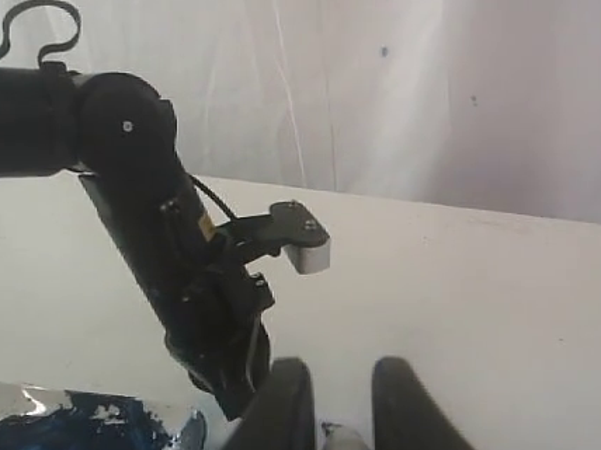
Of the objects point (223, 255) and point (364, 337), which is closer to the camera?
point (223, 255)

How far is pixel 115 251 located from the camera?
767mm

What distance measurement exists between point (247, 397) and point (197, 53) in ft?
1.786

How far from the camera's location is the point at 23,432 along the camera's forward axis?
509mm

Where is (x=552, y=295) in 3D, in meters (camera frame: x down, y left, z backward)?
(0.062, -0.224, -0.608)

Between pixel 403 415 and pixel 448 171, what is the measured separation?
0.734m

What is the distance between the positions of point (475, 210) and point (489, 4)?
21.9 cm

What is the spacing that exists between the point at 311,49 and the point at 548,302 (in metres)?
0.402

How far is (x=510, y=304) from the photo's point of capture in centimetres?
60.3

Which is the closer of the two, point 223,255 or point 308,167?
point 223,255

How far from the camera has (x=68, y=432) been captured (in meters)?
0.501

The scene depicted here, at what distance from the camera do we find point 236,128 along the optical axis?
91.8 cm

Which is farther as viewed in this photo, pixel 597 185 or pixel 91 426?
pixel 597 185

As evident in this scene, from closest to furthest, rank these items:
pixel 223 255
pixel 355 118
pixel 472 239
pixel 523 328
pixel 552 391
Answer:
pixel 223 255
pixel 552 391
pixel 523 328
pixel 472 239
pixel 355 118

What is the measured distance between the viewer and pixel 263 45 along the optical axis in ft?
2.745

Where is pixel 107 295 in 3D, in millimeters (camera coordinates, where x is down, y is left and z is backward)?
(69, 189, -688)

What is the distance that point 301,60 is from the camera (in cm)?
82.6

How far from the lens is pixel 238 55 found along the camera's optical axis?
85.9 cm

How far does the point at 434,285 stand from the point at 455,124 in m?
0.222

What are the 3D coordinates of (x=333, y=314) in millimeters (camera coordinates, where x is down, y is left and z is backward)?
(80, -30, -616)

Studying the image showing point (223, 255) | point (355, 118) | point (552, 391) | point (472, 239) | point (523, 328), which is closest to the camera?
point (223, 255)

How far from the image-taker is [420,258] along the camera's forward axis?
688mm

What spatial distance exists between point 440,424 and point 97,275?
672 mm
